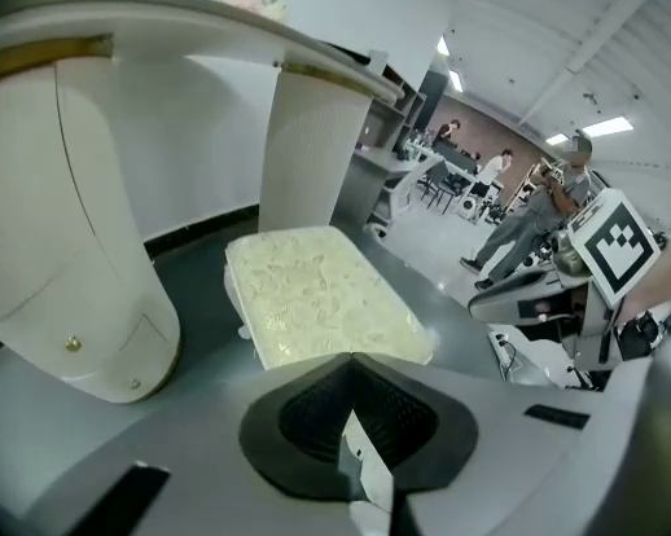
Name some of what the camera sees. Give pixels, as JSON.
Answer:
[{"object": "stool", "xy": [315, 295]}]

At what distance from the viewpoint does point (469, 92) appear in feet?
9.960

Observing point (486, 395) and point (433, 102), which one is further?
point (433, 102)

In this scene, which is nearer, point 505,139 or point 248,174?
point 248,174

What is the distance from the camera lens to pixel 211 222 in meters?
0.865

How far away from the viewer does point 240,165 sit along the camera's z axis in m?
0.793

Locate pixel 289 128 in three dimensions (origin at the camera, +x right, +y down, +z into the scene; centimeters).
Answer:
(-12.8, -36.8, 44.4)

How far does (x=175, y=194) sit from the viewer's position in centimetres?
64.4

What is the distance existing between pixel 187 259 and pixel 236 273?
65.4 cm

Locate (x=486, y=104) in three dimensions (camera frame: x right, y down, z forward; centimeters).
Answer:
(356.8, -395.3, 298.2)

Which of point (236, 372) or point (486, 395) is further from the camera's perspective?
point (236, 372)

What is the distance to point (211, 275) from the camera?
735 mm

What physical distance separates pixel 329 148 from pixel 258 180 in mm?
592

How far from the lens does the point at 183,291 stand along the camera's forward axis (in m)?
0.645

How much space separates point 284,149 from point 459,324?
1137 millimetres

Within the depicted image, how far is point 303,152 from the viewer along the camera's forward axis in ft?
1.599

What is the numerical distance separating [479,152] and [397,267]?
5053mm

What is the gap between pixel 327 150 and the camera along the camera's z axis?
501mm
